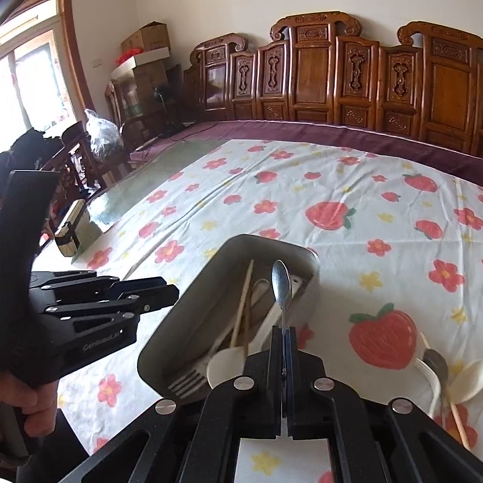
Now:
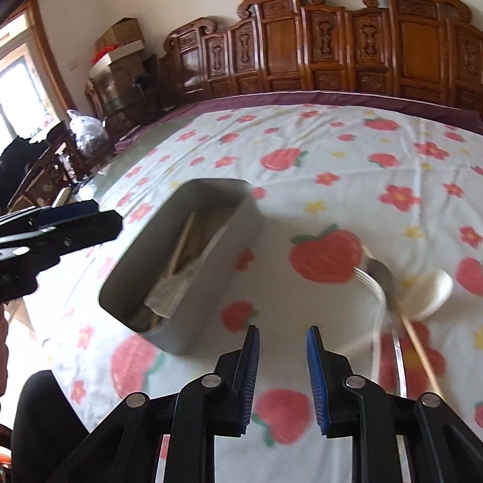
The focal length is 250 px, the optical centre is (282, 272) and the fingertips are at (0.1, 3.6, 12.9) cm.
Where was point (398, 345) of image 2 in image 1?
[445, 425]
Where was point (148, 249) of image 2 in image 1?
[192, 309]
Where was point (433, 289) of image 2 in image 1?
[476, 376]
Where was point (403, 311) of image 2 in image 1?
[450, 396]
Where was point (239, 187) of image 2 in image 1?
[304, 257]
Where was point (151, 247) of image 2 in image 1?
[195, 308]
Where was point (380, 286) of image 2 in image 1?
[437, 377]
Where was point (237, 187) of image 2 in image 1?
[299, 255]
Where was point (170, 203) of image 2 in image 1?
[218, 257]
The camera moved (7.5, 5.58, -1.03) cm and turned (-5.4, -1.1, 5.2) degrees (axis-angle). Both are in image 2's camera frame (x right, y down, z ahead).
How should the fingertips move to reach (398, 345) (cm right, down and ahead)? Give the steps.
In image 1: (445, 425)
Lens distortion: too large to triangulate
Depth ≈ 19.4 cm
Right of the camera ≈ 10.0 cm
Down from the camera ≈ 6.3 cm
Offset = (right, down, depth) - fingertips = (10.0, 6.3, 19.4) - (0.1, 3.6, 12.9) = (9.9, 2.7, 6.5) cm
If I closed now, would that point be between the fingertips? no
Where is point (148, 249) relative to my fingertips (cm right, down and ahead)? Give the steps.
In image 1: (192, 309)
Lens distortion: too large to triangulate
Depth ≈ 28.5 cm
Right of the camera ≈ -17.1 cm
Down from the camera ≈ -3.0 cm
Offset = (right, down, depth) - fingertips = (-17.1, -3.0, 28.5) - (0.1, 3.6, 12.9) = (-17.2, -6.6, 15.6) cm
If I closed now, would that point be between the fingertips? no
